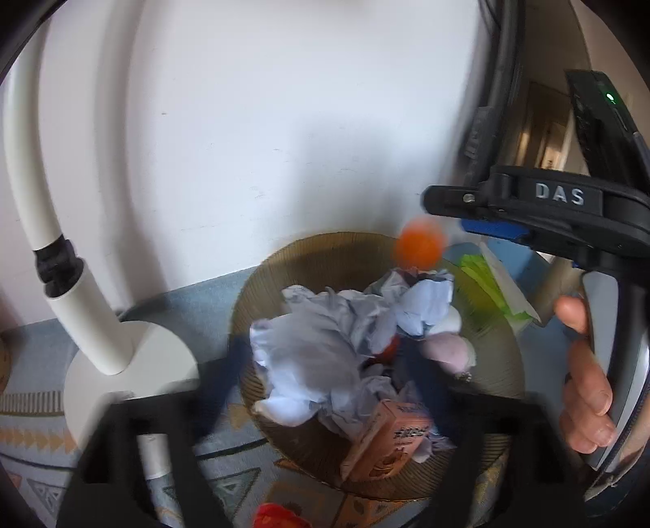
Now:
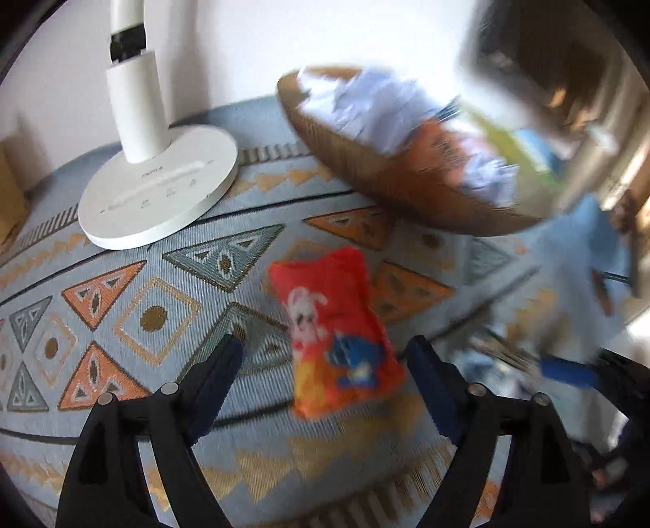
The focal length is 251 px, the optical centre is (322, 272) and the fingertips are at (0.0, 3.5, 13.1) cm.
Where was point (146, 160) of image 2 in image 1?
[113, 374]
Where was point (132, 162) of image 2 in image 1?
[100, 369]
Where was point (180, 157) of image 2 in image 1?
[145, 376]
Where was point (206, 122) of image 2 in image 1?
[164, 312]
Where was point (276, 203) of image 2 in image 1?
[249, 443]
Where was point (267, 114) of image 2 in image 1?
[226, 304]
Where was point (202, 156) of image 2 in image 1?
[165, 376]
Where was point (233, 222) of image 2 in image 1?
[215, 464]
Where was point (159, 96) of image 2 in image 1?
[107, 311]
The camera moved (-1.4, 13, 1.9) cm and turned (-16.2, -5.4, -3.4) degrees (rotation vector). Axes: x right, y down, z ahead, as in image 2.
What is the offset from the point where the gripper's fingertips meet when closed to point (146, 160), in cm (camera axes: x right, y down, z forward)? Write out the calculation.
Match in image 1: (113, 374)
Lens distortion: too large to triangulate
Depth by eye ≈ 16.4 cm
Right of the camera ≈ -15.6 cm
Down from the camera ≈ -9.8 cm
Offset = (right, down, depth) - fingertips = (-15.6, -9.8, 16.4) - (0.0, 3.5, 13.1) = (-15.6, -13.3, 3.3) cm
Between the fingers? no
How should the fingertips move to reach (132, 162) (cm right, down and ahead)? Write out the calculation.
Match in image 1: (100, 369)
Lens distortion: too large to triangulate
Depth by eye ≈ 16.3 cm
Right of the camera ≈ -17.3 cm
Down from the camera ≈ -10.0 cm
Offset = (right, down, depth) - fingertips = (-17.3, -10.0, 16.3) - (0.0, 3.5, 13.1) = (-17.3, -13.5, 3.2) cm
Between the fingers? no
